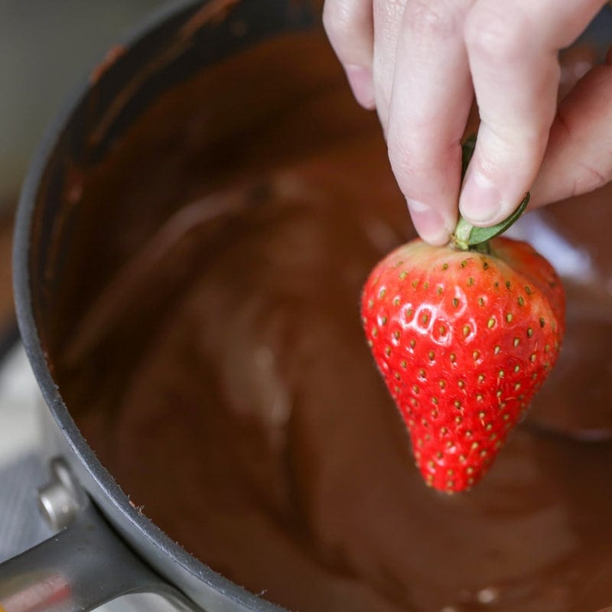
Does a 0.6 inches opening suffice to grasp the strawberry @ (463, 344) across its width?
No
